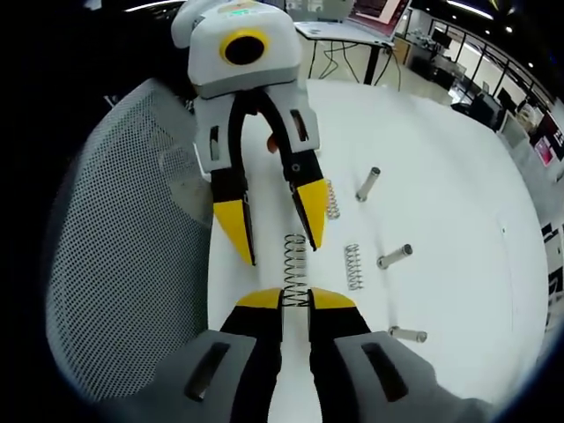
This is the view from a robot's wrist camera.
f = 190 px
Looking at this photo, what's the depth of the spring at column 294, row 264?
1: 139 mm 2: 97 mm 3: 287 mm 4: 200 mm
4
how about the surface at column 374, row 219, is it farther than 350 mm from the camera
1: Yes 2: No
2
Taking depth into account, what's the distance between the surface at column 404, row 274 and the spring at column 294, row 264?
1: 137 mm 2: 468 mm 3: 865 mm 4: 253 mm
1
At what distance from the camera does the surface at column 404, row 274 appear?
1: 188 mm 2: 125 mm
1
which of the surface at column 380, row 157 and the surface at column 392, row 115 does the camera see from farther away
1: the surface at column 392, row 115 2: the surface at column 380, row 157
1
